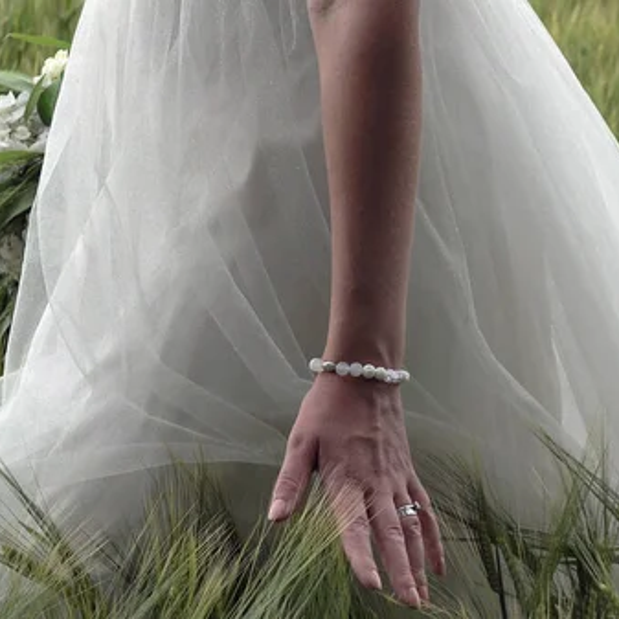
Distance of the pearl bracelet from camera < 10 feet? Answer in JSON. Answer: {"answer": true}
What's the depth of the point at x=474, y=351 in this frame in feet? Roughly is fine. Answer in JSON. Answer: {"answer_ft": 7}
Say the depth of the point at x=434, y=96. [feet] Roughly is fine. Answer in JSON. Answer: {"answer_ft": 7}
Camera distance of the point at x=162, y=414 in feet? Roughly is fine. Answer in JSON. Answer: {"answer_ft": 7}
